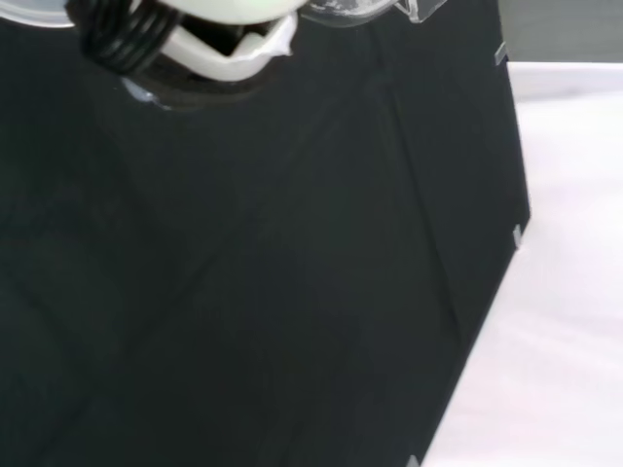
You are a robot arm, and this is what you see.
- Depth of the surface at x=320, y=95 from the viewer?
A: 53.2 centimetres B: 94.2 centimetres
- A
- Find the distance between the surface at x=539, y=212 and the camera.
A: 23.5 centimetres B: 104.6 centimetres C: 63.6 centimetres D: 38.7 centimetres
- B
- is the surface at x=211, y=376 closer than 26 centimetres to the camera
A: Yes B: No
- B
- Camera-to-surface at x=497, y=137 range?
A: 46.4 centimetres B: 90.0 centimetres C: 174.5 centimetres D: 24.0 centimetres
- B
